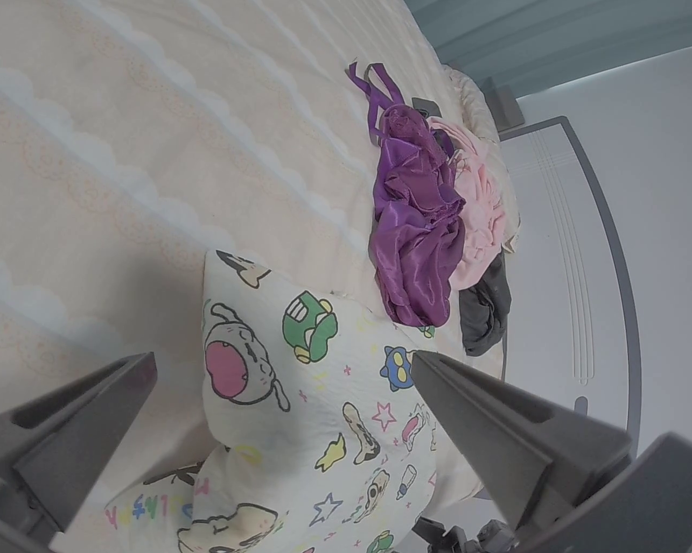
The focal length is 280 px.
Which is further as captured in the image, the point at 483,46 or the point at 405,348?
the point at 483,46

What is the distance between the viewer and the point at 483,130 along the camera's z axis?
0.825 meters

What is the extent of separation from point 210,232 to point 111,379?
10.5 cm

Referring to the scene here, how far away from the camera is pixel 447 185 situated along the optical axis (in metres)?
0.332

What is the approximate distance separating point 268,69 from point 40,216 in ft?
0.665

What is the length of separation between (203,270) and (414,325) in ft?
0.746

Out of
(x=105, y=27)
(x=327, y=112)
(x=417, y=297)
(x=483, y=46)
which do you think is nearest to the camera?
(x=105, y=27)

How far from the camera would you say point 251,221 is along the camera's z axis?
17.2cm

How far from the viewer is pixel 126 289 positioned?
109 mm

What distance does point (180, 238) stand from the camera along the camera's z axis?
0.132m

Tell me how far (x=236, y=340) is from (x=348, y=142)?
0.767 feet

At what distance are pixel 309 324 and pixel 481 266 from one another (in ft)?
1.358

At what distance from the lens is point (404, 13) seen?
0.672 meters

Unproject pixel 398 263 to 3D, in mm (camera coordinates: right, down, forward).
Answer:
(52, -12, 283)

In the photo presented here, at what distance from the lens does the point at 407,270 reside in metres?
0.291

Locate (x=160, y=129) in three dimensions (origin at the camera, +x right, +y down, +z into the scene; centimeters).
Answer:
(-10.2, -8.1, 11.9)

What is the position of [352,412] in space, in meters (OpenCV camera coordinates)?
(0.007, 0.097, 0.196)

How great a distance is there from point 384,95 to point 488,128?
0.708 metres

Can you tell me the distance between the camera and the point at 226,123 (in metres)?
0.156

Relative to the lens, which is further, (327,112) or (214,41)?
(327,112)

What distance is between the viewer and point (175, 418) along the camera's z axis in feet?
0.413

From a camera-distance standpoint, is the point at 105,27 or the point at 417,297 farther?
the point at 417,297

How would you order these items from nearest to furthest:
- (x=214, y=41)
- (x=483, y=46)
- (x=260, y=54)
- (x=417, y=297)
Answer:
(x=214, y=41), (x=260, y=54), (x=417, y=297), (x=483, y=46)
